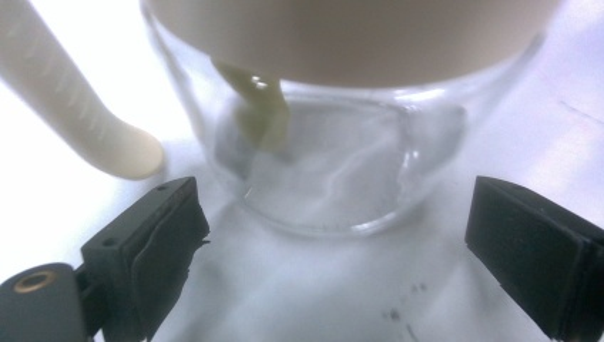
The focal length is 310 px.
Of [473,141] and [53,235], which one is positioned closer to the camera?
[53,235]

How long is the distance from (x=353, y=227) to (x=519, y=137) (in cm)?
8.5

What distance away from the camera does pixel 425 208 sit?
0.114 meters

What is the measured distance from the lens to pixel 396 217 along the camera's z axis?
0.368ft

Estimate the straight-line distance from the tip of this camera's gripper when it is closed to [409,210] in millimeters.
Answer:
31

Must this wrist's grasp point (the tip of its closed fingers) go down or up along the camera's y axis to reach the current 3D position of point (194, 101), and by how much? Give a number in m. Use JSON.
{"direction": "up", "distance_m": 0.039}

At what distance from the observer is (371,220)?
11.2 centimetres

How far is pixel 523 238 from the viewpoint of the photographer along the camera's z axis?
0.228 ft

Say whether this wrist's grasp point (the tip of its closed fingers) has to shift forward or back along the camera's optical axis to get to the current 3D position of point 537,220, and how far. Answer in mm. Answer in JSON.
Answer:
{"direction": "back", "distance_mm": 48}

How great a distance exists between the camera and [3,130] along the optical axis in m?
0.130

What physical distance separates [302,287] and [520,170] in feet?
0.322

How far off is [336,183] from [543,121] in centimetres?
9.9

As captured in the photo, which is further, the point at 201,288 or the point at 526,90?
the point at 526,90

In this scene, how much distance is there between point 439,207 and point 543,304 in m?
0.052

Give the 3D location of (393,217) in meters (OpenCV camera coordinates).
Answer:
(0.033, 0.017, 0.112)

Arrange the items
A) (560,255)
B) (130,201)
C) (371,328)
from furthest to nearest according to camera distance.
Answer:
(130,201) > (371,328) > (560,255)

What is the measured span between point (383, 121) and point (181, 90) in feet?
0.306

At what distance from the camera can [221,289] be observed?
0.324ft

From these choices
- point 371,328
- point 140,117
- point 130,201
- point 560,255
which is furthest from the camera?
point 140,117

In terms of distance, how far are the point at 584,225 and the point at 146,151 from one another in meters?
0.128

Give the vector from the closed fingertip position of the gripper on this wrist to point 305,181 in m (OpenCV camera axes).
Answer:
(-0.008, -0.003, 0.006)

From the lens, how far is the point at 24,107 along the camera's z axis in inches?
5.39

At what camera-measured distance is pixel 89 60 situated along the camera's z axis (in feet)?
0.501

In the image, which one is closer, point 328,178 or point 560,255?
point 560,255

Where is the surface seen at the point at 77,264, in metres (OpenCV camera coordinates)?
(-0.073, 0.030, 0.099)

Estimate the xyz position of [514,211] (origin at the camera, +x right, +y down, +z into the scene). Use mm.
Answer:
(49, 9, 71)

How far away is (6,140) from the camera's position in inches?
5.01
